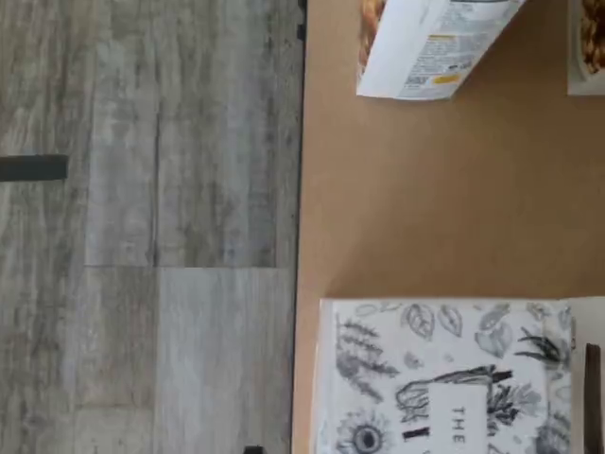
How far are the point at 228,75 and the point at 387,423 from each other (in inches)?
13.08

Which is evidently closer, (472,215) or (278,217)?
(472,215)

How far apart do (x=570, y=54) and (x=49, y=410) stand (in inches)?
16.03

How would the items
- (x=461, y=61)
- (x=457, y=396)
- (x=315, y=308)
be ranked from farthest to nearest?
(x=315, y=308)
(x=461, y=61)
(x=457, y=396)

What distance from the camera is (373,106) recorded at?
344 mm

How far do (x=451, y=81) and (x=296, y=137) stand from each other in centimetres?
13.5

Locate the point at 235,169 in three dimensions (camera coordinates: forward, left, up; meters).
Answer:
(0.414, 0.054, 0.049)

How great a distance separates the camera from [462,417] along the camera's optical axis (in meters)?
0.145

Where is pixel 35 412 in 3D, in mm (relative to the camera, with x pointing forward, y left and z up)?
(392, 188, -120)

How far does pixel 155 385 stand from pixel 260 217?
0.137 metres

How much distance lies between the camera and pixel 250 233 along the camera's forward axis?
40.9 centimetres

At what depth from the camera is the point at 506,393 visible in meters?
0.146

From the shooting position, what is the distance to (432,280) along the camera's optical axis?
1.092 feet

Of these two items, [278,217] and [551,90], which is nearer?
[551,90]

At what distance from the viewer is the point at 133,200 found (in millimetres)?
410

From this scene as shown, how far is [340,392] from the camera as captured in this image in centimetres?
14.9

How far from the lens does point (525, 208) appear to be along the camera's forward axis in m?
0.339

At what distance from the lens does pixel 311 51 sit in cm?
34.9

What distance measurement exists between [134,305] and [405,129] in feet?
0.723

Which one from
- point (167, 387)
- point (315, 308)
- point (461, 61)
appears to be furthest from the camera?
point (167, 387)

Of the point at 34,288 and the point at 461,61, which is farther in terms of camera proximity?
the point at 34,288

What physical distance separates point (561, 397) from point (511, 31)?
26.9cm

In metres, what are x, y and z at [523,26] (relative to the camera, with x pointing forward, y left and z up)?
(0.351, -0.130, 0.129)
